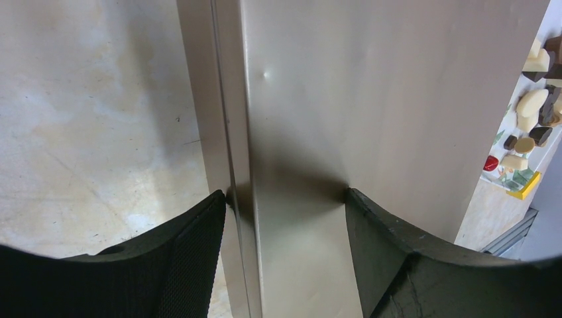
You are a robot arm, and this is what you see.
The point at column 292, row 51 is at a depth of 9.9 cm.
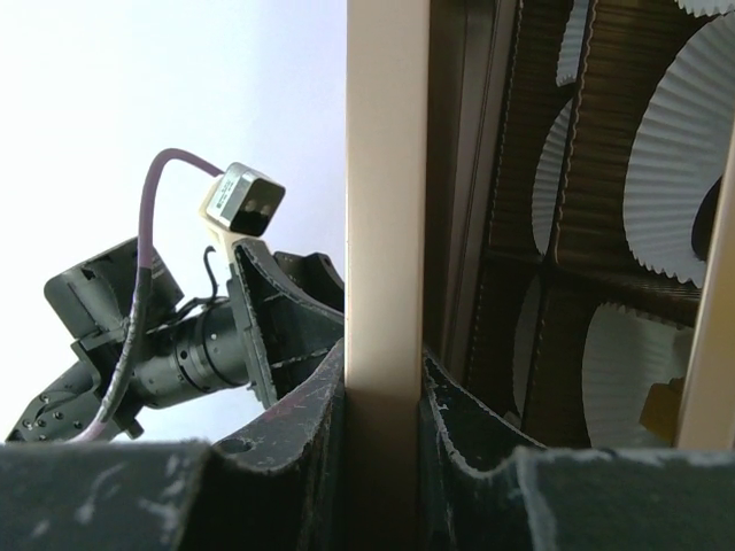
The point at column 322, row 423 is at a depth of 8.5 cm.
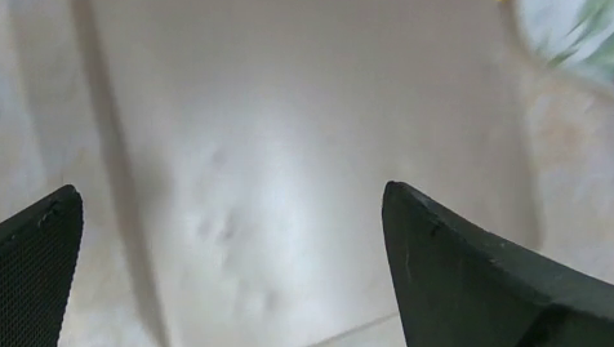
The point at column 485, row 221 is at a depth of 29.0 cm.
